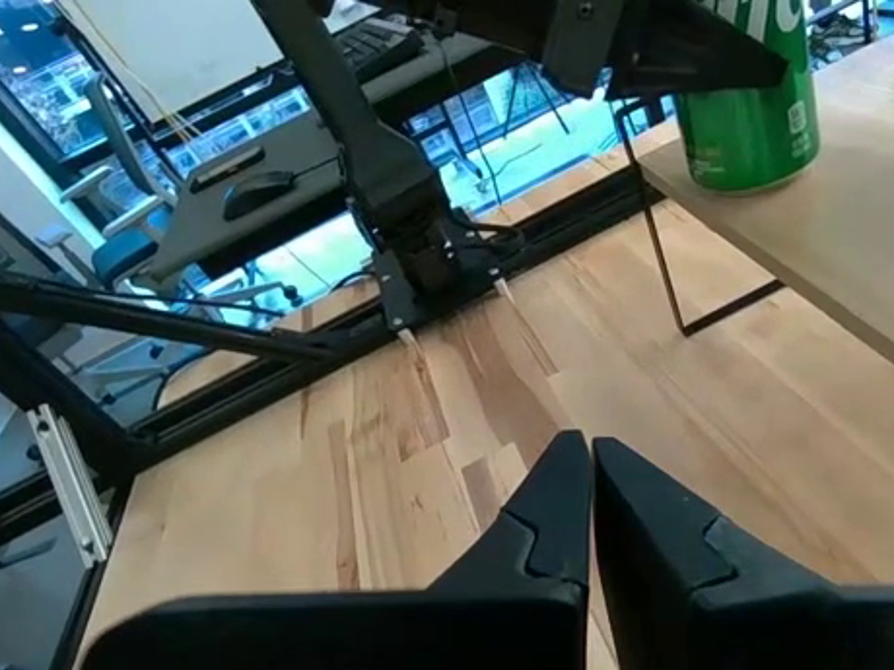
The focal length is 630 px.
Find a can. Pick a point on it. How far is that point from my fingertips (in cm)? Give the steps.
Where the fingertips would meet: pixel (604, 456), depth ≈ 10.9 cm
Can: pixel (749, 127), depth ≈ 29.7 cm
Ahead = object depth - fingertip depth = 29.7 - 10.9 = 18.8 cm
Right of the fingertips ≈ 8.7 cm
Down from the fingertips ≈ -12.4 cm
Distance = √(ahead² + right² + down²) = √(18.8² + 8.7² + (-12.4)²) = 24.1 cm
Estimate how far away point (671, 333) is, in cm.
49.6
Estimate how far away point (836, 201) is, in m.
0.289
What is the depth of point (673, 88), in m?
0.269
